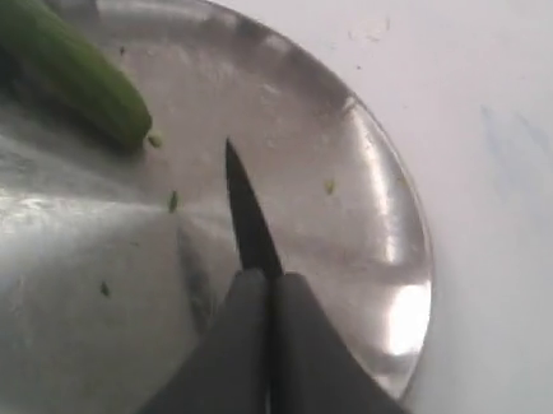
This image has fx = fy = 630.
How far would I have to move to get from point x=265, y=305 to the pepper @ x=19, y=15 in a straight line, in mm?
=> about 222 mm
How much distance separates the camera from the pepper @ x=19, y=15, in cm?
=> about 27.1 cm
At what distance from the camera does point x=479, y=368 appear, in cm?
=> about 30.9 cm
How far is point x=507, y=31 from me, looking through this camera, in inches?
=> about 19.4 in
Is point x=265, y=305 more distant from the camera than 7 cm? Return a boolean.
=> true
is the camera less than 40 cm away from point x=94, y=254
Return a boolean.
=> true
